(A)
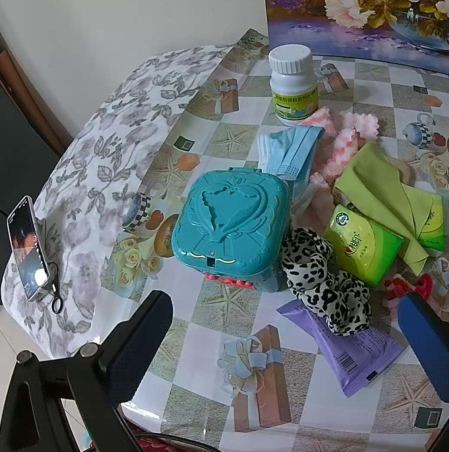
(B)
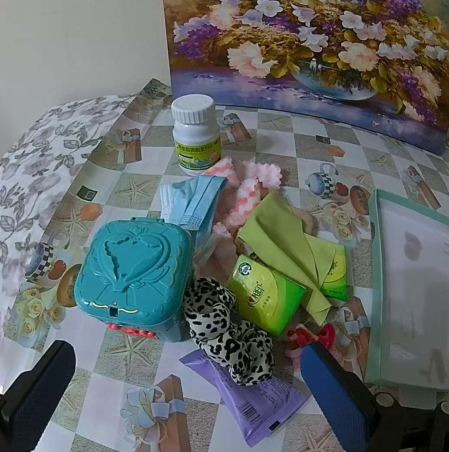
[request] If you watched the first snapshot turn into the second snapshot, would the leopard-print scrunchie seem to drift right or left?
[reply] Left.
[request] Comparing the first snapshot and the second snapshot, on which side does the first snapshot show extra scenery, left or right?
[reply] Left.
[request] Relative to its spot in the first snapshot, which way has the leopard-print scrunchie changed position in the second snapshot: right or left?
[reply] Left.
